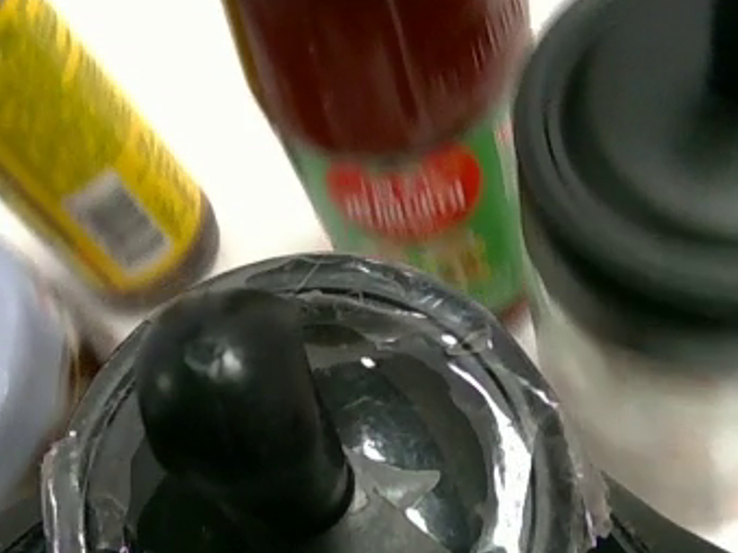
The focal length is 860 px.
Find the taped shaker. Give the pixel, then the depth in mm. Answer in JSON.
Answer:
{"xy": [318, 534], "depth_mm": 91}

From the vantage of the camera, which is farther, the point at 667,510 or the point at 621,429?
the point at 667,510

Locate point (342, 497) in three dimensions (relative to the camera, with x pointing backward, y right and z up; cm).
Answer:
(-8.9, -0.3, -2.4)

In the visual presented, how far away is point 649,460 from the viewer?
0.148 m

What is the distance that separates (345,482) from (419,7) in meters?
0.072

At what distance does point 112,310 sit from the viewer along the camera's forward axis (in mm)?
248

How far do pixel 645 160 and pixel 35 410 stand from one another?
0.098m

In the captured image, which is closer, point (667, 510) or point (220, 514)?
point (220, 514)

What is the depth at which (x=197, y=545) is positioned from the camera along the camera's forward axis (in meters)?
0.093

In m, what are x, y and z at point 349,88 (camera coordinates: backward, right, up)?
(-0.137, -0.003, 0.029)

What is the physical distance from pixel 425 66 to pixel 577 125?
0.034m

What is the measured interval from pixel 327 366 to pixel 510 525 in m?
0.028

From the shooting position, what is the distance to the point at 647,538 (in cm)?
9.7

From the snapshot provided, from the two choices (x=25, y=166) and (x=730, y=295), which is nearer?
(x=730, y=295)

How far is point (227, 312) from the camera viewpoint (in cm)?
7.0

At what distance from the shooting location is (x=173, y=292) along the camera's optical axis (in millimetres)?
241

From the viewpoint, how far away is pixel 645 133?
10.6 centimetres

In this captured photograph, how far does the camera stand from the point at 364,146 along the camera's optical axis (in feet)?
0.482
